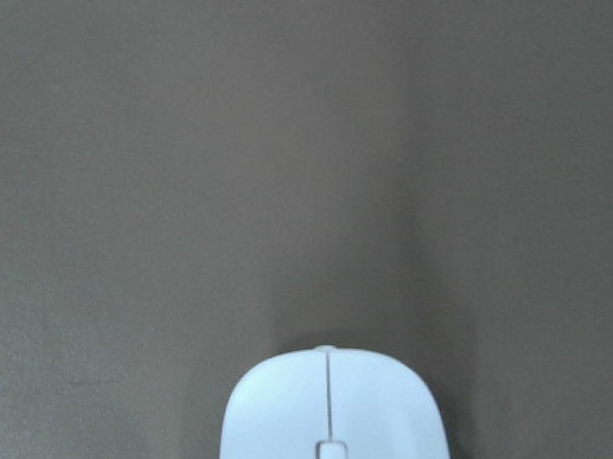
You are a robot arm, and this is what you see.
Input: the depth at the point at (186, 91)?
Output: Approximately 14.6 cm.
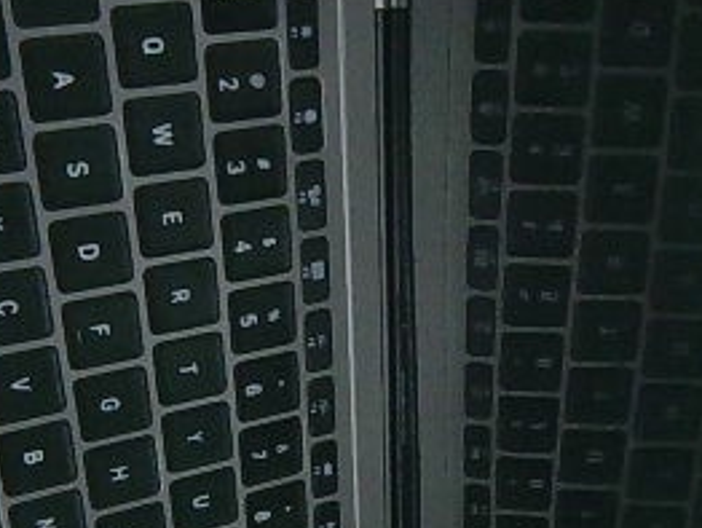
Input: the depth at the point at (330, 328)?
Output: Approximately 31.4 cm.
